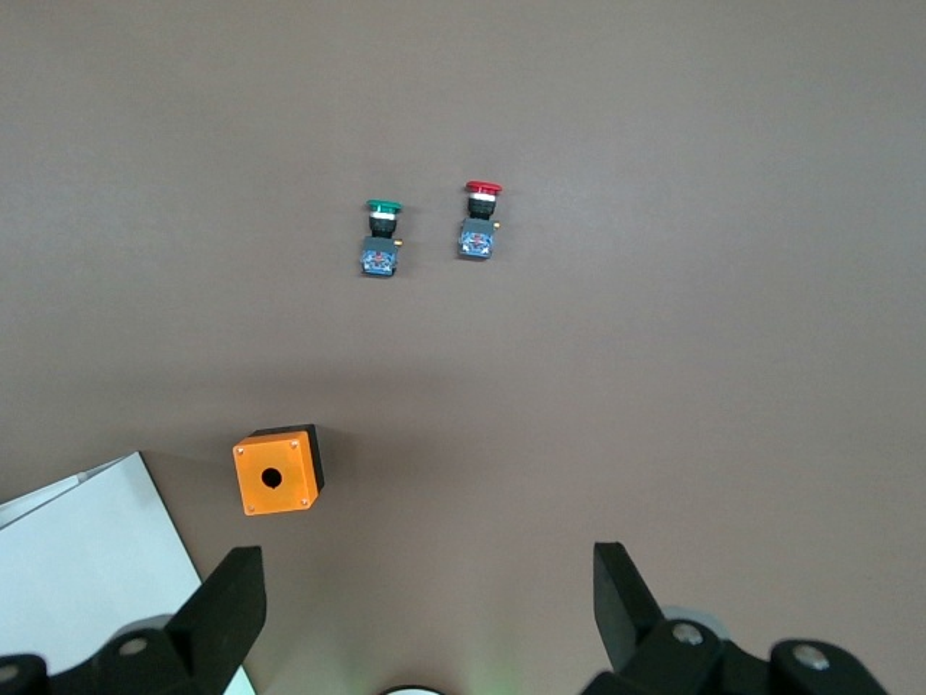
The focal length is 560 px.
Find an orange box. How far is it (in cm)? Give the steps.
Position in the image: (278, 462)
Endpoints: (272, 429), (285, 509)
Apparent size = √((285 - 272)² + (509 - 429)²) = 81 px
Physical size ≈ 8.7 cm
Distance = focal length · physical size / apparent size = 560 · 8.7 / 81 = 60.1 cm
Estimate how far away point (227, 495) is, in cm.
66.7
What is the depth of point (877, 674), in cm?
69.3
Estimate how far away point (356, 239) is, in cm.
62.2
